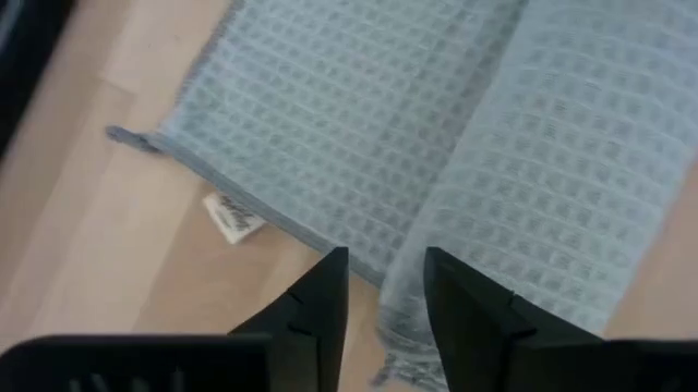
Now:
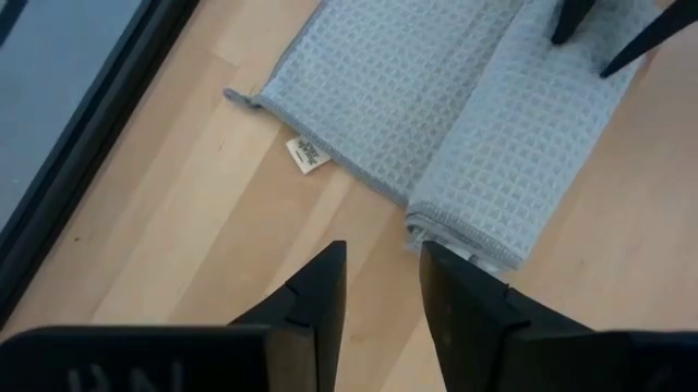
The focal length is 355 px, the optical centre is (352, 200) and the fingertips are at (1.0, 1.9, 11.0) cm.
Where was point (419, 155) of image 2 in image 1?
[400, 209]
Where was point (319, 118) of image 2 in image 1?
[245, 160]
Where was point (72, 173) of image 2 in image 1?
out of view
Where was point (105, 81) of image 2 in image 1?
out of view
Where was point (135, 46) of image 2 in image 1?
out of view
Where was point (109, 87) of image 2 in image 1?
out of view
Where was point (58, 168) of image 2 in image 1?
out of view
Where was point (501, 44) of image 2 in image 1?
[516, 23]
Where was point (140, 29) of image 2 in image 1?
out of view
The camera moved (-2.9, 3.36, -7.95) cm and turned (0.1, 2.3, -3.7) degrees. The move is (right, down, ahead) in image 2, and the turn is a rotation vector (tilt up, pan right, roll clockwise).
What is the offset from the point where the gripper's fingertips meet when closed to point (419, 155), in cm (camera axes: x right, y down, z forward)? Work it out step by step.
In image 1: (400, 209)
Lens distortion: small
With the camera's turn undone = (400, 209) rotated by (-0.1, -2.3, 3.7) degrees = (385, 212)
Disparity in y = 212 - 155 = 57 px
Pixels from centre = 212 - 200 = 12 px
Depth = (focal length * move down - pixels from centre * move ahead) / disparity = (355 * 3.36 - 12 * (-7.95)) / 57 = (1192.8 - (-95.4)) / 57 = 1288.2 / 57 = 22.6 cm
Right of the camera = (x - centre x) * depth / focal length = (419 - 352) * 22.6 / 355 = 4.3 cm
Down from the camera = (y - centre y) * depth / focal length = (155 - 200) * 22.6 / 355 = -2.9 cm
Offset = (right, down, depth) - fingertips = (4.3, -2.9, 22.6) - (1.0, 1.9, 11.0) = (3.3, -4.8, 11.6) cm
Would the fingertips close on that exact spot? no
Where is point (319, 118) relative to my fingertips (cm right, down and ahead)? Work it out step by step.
In image 1: (245, 160)
Lens distortion: small
With the camera's turn undone = (245, 160) rotated by (-0.1, -2.3, 3.7) degrees = (232, 153)
Disparity in x = 232 - 319 = -87 px
Pixels from centre = 232 - 352 = -120 px
Depth = (focal length * move right - pixels from centre * move ahead) / disparity = (355 * (-2.9) - (-120) * (-7.95)) / (-87) = (-1029.5 - 954) / (-87) = -1983.5 / (-87) = 22.8 cm
Right of the camera = (x - centre x) * depth / focal length = (319 - 352) * 22.8 / 355 = -2.1 cm
Down from the camera = (y - centre y) * depth / focal length = (118 - 200) * 22.8 / 355 = -5.3 cm
Offset = (right, down, depth) - fingertips = (-2.1, -5.3, 22.8) - (1.0, 1.9, 11.0) = (-3.1, -7.2, 11.8) cm
Would the fingertips close on that exact spot? no
